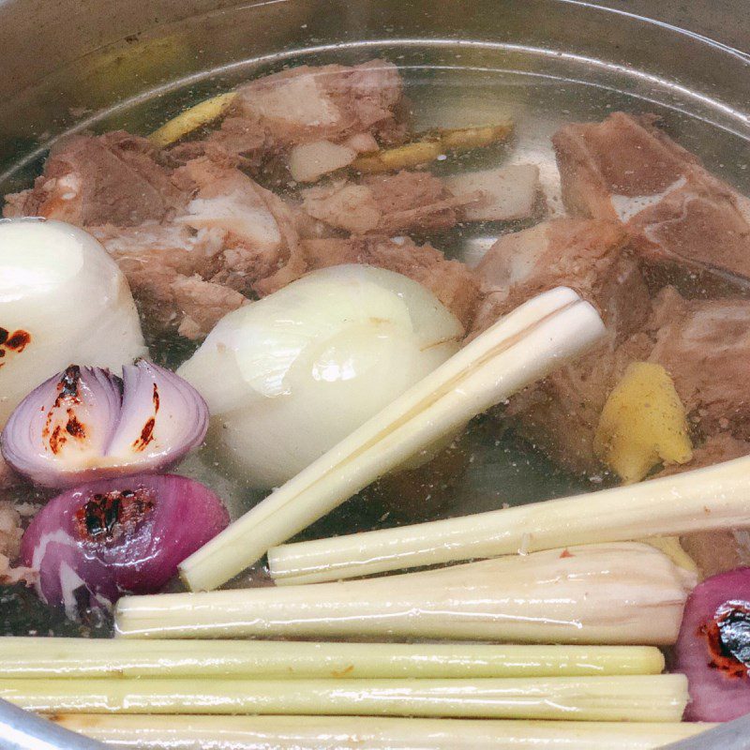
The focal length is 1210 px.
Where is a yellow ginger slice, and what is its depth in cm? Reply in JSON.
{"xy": [432, 146], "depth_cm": 46.4}
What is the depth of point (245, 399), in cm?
36.5
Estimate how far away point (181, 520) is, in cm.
33.3
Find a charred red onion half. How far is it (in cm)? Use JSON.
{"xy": [118, 538], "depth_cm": 32.6}
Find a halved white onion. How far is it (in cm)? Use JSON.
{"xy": [316, 364], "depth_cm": 36.2}
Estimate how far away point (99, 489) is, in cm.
33.6
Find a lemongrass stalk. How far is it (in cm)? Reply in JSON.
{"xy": [448, 604], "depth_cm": 32.1}
